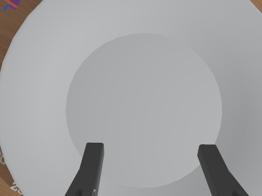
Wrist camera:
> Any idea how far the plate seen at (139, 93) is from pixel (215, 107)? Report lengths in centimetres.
Straight line: 7.1 centimetres.
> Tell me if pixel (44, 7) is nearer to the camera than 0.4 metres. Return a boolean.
true
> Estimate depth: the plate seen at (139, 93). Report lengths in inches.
Approximately 8.0 inches.
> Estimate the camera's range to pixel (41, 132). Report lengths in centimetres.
20.2 centimetres or so.
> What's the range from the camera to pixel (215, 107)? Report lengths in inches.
The camera is 8.0 inches from pixel (215, 107).
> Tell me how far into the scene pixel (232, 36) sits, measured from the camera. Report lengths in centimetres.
It's roughly 18.6 centimetres from the lens.
